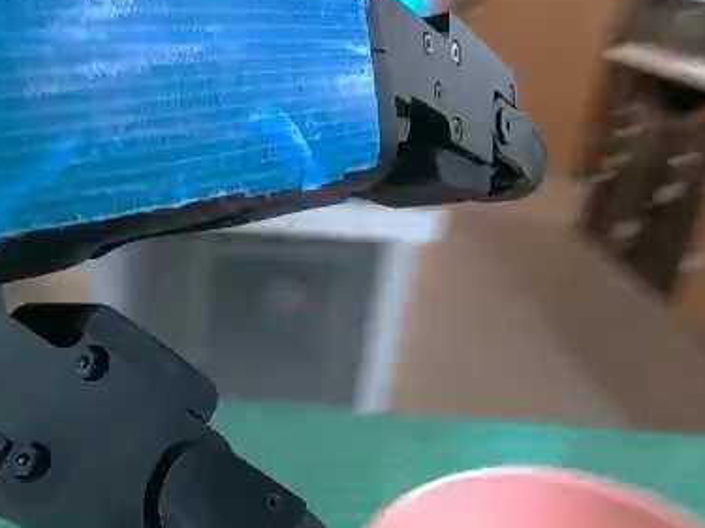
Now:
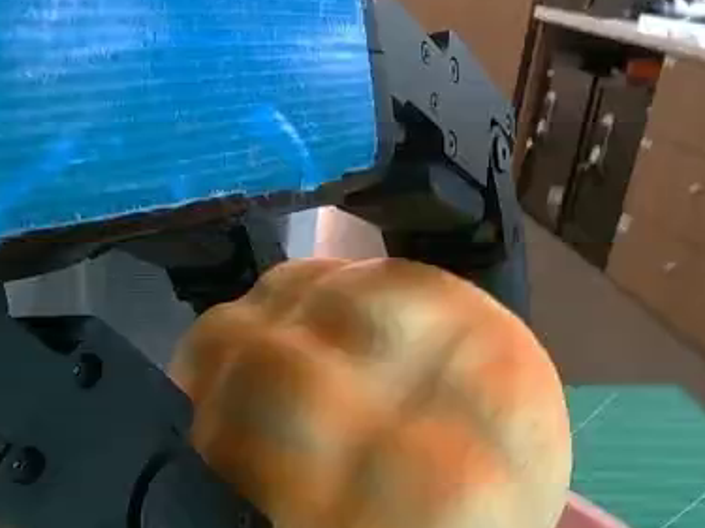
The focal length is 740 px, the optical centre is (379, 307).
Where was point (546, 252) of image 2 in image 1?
[611, 283]
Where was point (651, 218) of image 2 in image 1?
out of view
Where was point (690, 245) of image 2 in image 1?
out of view
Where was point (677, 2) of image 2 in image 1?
out of view
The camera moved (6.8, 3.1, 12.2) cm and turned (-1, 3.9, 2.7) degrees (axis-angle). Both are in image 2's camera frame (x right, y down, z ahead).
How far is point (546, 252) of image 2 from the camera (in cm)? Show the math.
Match in image 1: (611, 283)
Lens distortion: small
Corrected for the turn = (611, 283) rotated by (1, -3.9, -2.7) degrees = (555, 261)
Parallax in x = 555 - 546 = 9 px, too small to triangulate
Estimated depth ≈ 267.6 cm
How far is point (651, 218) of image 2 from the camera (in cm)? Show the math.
Match in image 1: out of view, so can't triangulate
Estimated depth ≈ 223.0 cm
